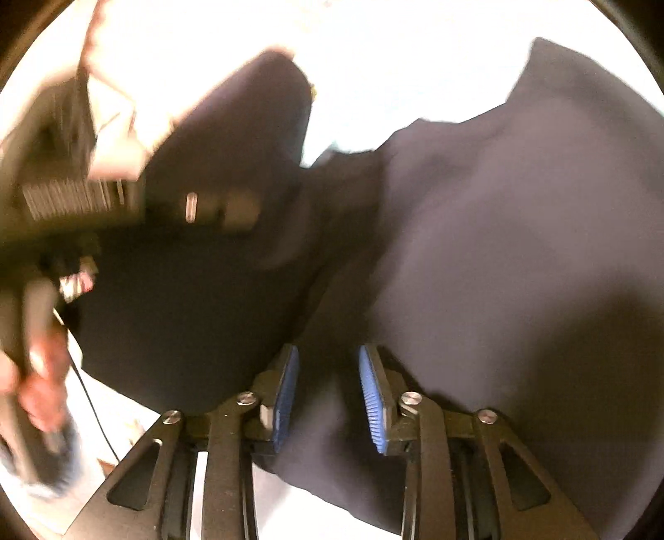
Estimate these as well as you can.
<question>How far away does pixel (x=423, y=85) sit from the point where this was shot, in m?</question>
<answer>0.258m.</answer>
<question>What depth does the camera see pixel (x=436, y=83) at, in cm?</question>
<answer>24.6cm.</answer>
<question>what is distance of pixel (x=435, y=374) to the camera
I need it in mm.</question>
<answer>102mm.</answer>
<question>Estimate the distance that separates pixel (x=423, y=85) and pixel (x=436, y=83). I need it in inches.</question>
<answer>0.8in.</answer>
